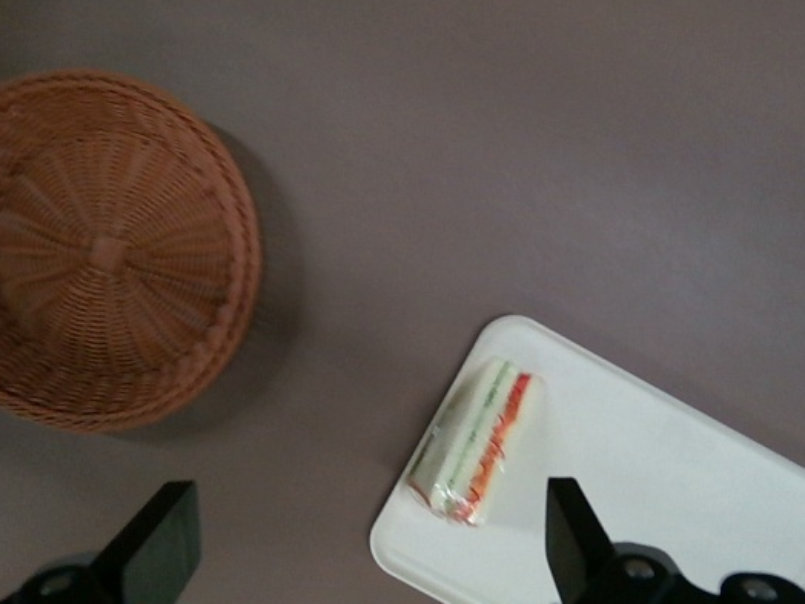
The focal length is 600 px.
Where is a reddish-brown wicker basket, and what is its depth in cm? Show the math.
Pixel: (108, 265)
Edges: (106, 74), (106, 429)
Span in pixels = 429 - 74 = 355 px
True span: about 28.9 cm
Depth = focal length * true span / span in pixels = 600 * 28.9 / 355 = 48.8 cm
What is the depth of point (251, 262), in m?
0.48
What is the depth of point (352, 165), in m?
0.52
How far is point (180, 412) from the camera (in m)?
0.54
